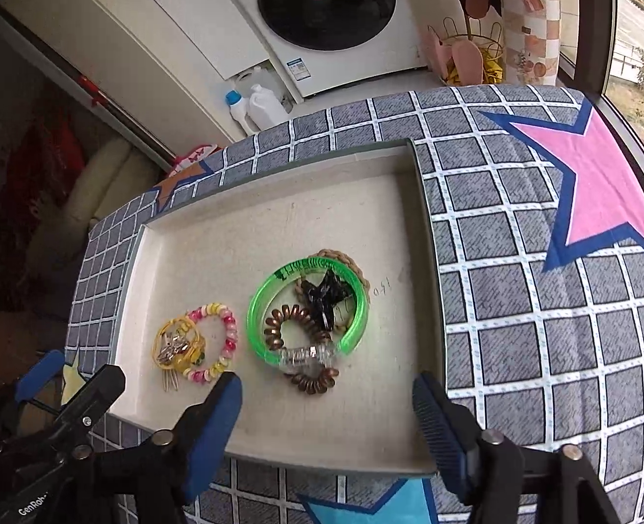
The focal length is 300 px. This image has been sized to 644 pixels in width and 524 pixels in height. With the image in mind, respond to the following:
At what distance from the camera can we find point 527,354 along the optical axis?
13.9 centimetres

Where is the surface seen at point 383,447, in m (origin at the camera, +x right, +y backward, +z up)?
(0.036, -0.149, -0.107)

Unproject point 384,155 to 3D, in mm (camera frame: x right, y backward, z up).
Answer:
(46, -211, 80)

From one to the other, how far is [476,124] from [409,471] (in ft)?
0.855

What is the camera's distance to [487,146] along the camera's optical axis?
0.674 ft

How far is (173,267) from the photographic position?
288 mm

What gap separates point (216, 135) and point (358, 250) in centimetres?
110.1

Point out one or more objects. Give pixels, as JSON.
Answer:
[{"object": "brown coil tie", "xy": [275, 323]}, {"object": "braided band", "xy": [349, 262]}]

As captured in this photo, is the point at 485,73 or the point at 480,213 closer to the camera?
the point at 480,213

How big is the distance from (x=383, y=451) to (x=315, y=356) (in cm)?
7.1

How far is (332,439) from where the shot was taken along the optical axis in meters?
0.162

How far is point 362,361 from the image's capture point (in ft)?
0.574

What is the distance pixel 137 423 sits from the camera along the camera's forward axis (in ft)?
0.625

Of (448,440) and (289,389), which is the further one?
(289,389)

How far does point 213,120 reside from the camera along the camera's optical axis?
102.1 centimetres

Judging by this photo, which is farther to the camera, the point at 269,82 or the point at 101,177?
the point at 269,82

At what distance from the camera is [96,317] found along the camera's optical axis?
1.101 feet

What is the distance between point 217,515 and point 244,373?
0.126 meters
